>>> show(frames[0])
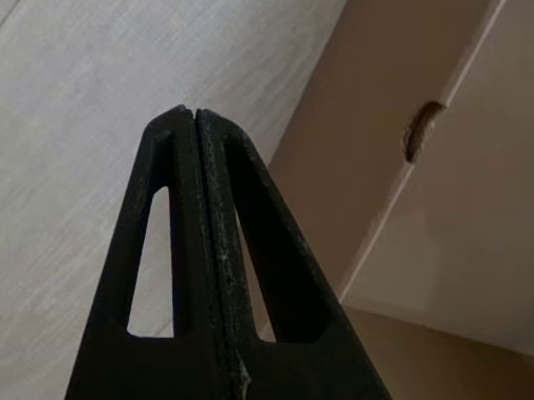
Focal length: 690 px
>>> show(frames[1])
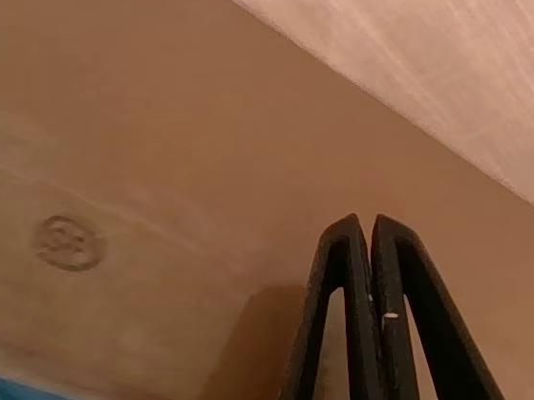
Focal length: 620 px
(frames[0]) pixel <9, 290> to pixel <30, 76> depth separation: 2.5 inches
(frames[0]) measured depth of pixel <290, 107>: 16.6 inches
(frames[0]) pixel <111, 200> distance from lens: 16.7 inches
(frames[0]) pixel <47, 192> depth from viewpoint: 16.1 inches
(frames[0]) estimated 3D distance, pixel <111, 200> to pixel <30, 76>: 3.7 inches
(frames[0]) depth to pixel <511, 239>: 20.0 inches
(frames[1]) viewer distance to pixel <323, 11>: 7.2 inches
